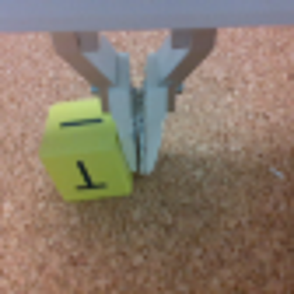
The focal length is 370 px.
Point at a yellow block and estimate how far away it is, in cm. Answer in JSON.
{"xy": [78, 148], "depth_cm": 15.5}
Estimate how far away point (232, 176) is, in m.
0.175
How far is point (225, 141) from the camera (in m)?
0.189
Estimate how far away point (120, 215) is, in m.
0.171
